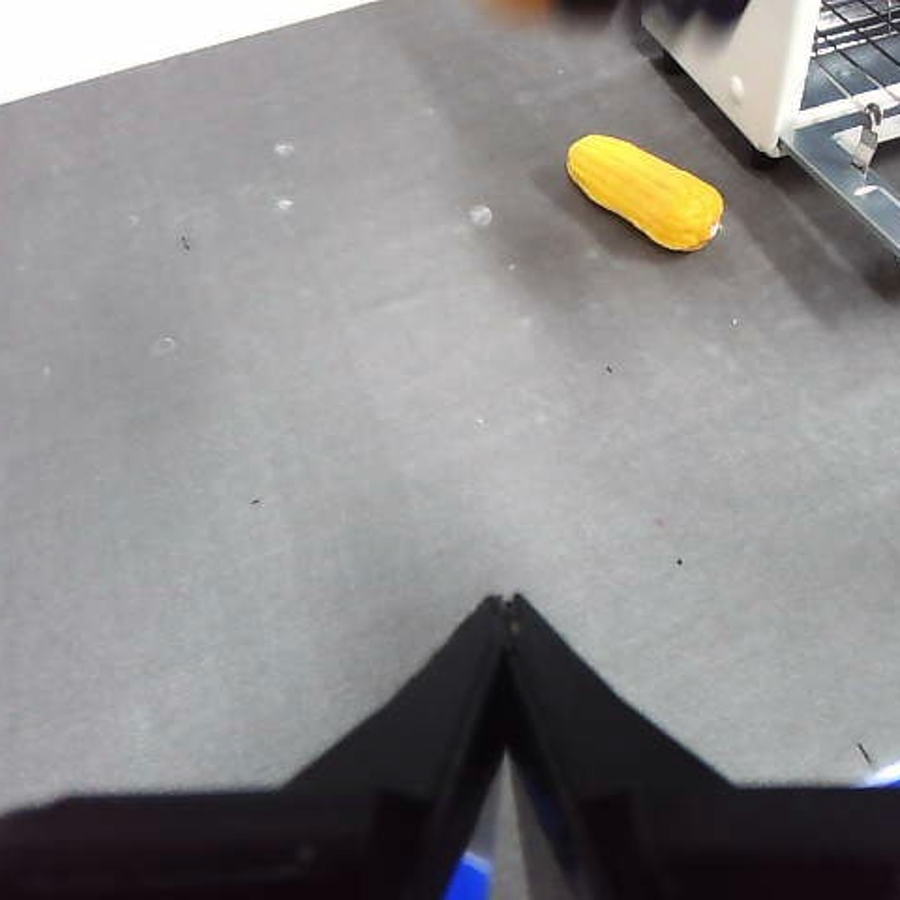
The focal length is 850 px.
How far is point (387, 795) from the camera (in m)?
0.061
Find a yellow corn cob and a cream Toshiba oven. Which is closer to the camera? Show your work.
Yellow corn cob: at (666, 201), depth ≈ 53.7 cm
Cream Toshiba oven: at (867, 89), depth ≈ 59.4 cm
Depths: 53.7 < 59.4
Closer to the camera: yellow corn cob
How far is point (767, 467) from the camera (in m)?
0.453
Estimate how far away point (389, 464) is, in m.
0.476
